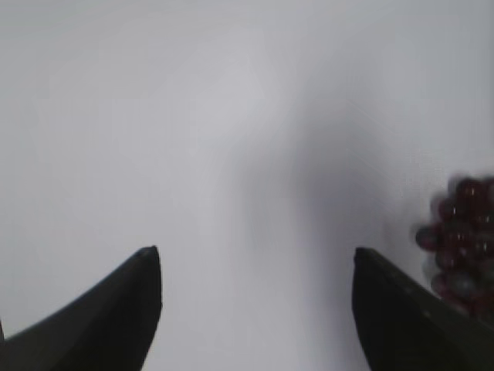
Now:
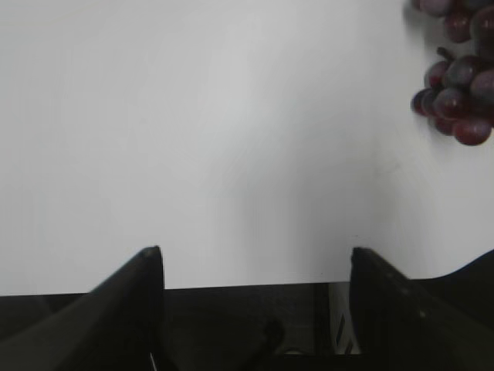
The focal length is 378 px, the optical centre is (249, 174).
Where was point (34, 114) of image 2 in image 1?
hidden
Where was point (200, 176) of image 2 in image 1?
out of view
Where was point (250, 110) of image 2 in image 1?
[268, 340]
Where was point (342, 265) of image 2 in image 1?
out of view
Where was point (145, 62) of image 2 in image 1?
[179, 300]
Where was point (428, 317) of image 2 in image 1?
on the gripper
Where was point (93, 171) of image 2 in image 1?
out of view
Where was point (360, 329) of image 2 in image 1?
on the gripper
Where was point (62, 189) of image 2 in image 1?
out of view
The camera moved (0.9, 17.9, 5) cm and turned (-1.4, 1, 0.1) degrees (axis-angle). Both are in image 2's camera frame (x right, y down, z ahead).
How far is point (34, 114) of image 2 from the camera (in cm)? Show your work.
Match in image 1: hidden, so can't triangulate
Depth ≈ 28.9 cm
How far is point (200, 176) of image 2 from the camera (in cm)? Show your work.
Match in image 1: out of view, so can't triangulate
Depth ≈ 28.9 cm
